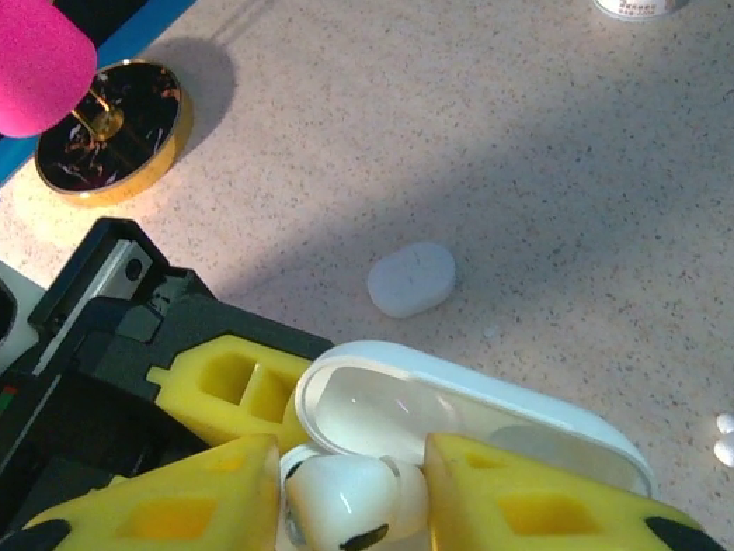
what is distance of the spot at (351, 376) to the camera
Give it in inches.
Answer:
3.7 inches.
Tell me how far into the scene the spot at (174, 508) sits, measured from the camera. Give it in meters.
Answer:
0.071 meters.
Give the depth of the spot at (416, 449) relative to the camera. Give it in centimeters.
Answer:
9.5 centimeters.
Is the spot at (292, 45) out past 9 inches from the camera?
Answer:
Yes.
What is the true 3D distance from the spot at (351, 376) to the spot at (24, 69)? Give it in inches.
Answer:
12.2 inches.
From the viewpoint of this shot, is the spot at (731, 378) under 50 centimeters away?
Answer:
Yes.
